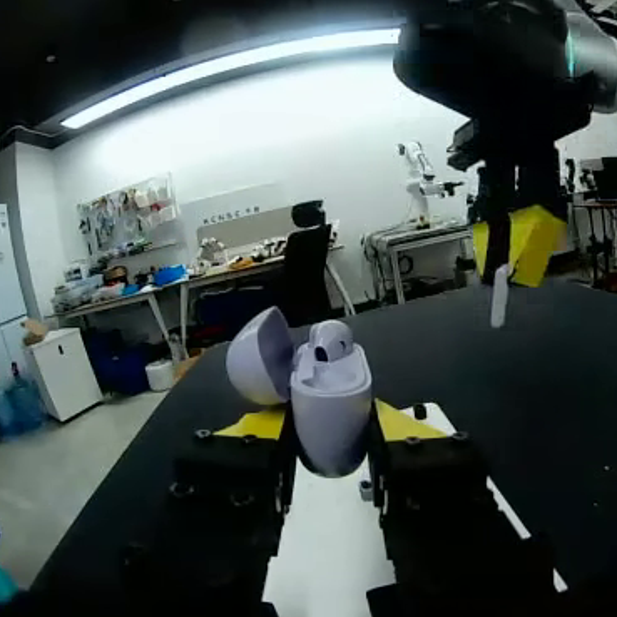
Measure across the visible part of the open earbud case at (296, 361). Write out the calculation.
Physical size: about 4.7 cm
Edges: (256, 318), (362, 432)
Size in pixels = sqrt((362 - 256)^2 + (432 - 318)^2) = 156 px
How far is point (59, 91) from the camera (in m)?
2.291
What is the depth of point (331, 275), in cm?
287.8
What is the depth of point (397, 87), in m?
3.031
